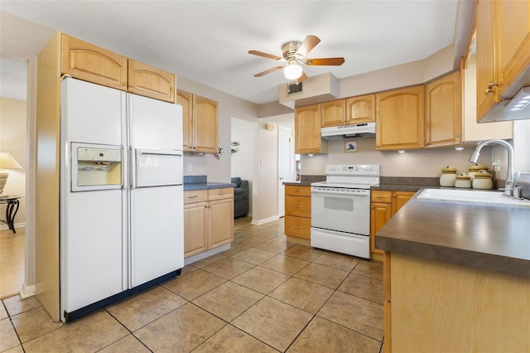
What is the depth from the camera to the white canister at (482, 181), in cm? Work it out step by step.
Opposite edges: (472, 181), (493, 181)
Physical span across the line of sight ≈ 21.4 cm
Apparent span = 493 - 472 = 21 px
Focal length ≈ 240 px
Distance from the camera = focal length * physical span / apparent span = 240 * 21.4 / 21 = 244.6 cm
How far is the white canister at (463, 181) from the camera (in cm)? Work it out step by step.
Opposite edges: (454, 182), (471, 182)
Physical span across the line of sight ≈ 19.2 cm
Apparent span = 471 - 454 = 17 px
Distance from the camera = focal length * physical span / apparent span = 240 * 19.2 / 17 = 271.1 cm
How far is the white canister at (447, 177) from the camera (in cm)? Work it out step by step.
Opposite edges: (448, 165), (448, 187)
Physical span across the line of sight ≈ 25.6 cm
Apparent span = 187 - 165 = 22 px
Distance from the camera = focal length * physical span / apparent span = 240 * 25.6 / 22 = 279.3 cm
